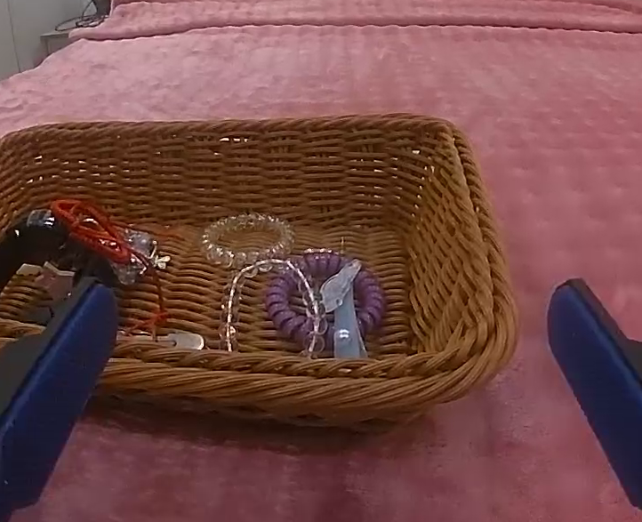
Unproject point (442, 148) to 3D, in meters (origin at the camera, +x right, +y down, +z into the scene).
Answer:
(0.062, -0.056, 0.271)

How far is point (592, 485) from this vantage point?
170mm

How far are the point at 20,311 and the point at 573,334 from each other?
247mm

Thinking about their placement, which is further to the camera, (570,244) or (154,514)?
(570,244)

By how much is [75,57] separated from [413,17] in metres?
0.563

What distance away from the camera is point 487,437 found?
7.75 inches

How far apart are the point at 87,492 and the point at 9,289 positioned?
0.440 ft

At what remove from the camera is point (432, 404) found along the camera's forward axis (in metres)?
0.148

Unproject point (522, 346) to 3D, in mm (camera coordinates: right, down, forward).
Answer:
(89, 41, 234)

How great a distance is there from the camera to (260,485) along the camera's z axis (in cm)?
18.6

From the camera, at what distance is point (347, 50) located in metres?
0.690

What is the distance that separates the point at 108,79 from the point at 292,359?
23.75 inches

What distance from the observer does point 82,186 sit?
0.326 m

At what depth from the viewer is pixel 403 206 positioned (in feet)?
0.976

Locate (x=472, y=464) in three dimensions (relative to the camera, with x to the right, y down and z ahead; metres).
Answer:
(0.054, 0.077, 0.187)

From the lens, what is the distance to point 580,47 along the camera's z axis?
68.8 cm

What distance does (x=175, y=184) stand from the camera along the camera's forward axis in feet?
1.036

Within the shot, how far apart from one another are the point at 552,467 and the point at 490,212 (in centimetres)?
10.4

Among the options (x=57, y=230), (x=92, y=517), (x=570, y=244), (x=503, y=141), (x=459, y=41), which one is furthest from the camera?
(x=459, y=41)

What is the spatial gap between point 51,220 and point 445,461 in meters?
0.193

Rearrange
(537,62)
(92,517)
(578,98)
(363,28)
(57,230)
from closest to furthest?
(92,517)
(57,230)
(578,98)
(537,62)
(363,28)

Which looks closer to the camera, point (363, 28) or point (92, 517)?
point (92, 517)

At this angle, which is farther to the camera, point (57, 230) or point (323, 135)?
point (323, 135)
